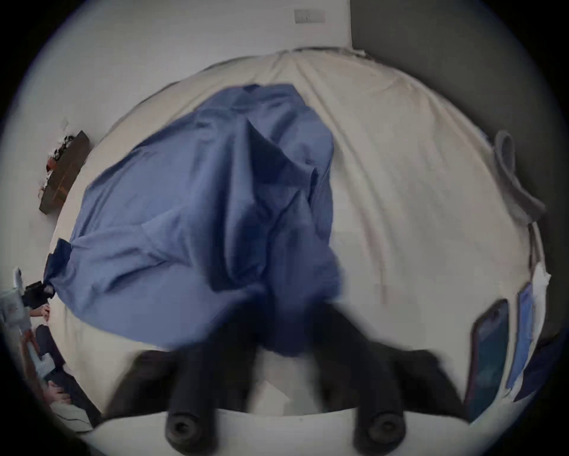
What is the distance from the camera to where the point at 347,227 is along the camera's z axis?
0.368 feet

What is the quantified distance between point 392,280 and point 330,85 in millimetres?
273

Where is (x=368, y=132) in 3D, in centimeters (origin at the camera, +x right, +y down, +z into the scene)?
(8.7, -9.9, 14.3)

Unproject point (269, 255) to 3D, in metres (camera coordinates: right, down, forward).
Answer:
(-0.009, 0.018, 0.107)

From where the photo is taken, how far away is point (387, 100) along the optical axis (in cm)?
16.7

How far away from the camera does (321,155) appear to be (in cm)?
13.2

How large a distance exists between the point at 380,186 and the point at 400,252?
54 millimetres

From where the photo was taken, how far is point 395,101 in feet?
0.539

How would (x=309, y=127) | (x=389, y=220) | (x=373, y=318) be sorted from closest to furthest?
(x=373, y=318), (x=389, y=220), (x=309, y=127)

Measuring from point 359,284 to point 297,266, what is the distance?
4.2cm

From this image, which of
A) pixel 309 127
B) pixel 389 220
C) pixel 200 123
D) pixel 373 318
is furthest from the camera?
pixel 200 123

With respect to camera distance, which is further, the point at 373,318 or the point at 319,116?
the point at 319,116

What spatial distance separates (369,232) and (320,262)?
1.61 inches

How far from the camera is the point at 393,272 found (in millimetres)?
94

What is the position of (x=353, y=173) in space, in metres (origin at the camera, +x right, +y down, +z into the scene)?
(0.056, -0.044, 0.125)

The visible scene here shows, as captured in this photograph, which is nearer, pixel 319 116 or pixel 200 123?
pixel 319 116

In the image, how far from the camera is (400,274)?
0.093m

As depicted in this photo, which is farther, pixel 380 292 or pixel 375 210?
pixel 375 210

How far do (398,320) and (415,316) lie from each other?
0.014m

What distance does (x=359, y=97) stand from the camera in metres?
0.172

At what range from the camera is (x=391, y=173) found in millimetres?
121

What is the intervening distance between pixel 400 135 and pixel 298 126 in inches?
4.46

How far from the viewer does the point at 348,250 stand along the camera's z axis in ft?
0.347
